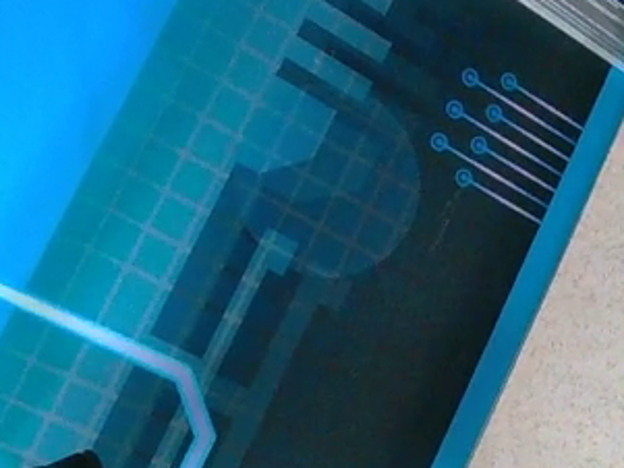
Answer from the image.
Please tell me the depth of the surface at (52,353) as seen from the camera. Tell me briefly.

The surface at (52,353) sits about 28 inches away.

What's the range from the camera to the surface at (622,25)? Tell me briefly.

33 inches.

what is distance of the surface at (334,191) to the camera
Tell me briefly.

I'd estimate 30 inches.

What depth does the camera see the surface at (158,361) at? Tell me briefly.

Estimated at 29 inches.

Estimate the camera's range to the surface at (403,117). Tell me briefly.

Around 31 inches.

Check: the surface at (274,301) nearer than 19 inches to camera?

No.

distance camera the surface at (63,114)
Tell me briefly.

Close to 28 inches.

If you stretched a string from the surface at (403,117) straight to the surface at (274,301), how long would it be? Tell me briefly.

It's about 9 inches.

